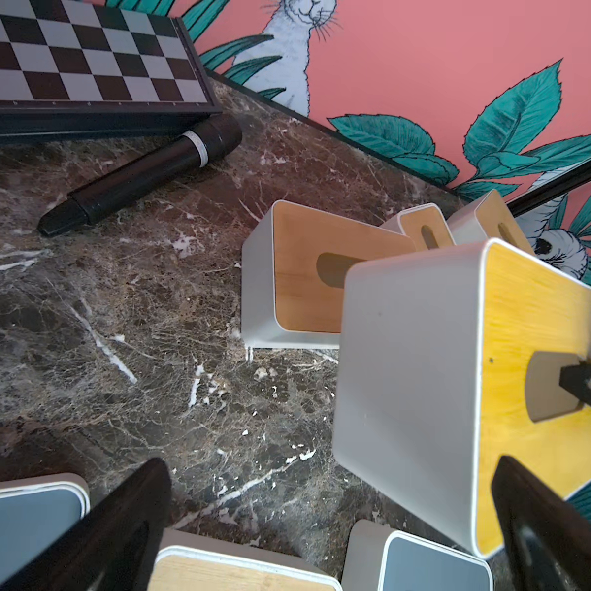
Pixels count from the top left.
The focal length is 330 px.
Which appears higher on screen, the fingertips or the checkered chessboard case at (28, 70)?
The checkered chessboard case at (28, 70) is higher in the 2D image.

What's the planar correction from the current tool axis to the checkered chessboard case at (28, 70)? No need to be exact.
Shift 11 inches left and 5 inches up.

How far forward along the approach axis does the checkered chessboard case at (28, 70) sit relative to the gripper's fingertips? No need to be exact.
Still 11 inches.

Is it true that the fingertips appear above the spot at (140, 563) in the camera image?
Yes.

